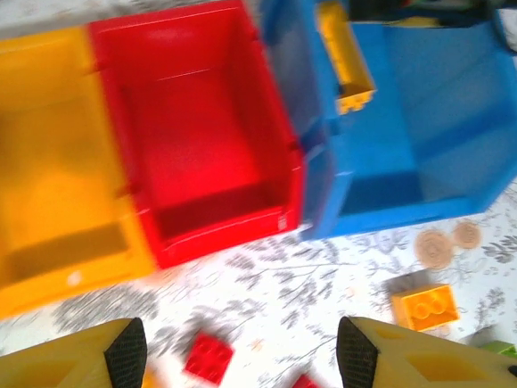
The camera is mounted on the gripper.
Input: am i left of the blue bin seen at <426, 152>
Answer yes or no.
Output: yes
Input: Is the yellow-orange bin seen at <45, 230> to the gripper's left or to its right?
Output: left
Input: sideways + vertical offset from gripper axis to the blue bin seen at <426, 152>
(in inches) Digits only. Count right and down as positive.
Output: (7.1, 1.0)
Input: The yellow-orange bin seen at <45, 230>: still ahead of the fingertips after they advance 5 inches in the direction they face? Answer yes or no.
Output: yes
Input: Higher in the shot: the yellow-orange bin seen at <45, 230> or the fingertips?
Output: the yellow-orange bin seen at <45, 230>
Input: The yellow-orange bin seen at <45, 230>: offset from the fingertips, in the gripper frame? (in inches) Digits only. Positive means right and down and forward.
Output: (-6.3, 2.8, 7.0)
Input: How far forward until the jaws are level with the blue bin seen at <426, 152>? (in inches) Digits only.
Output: 9.9
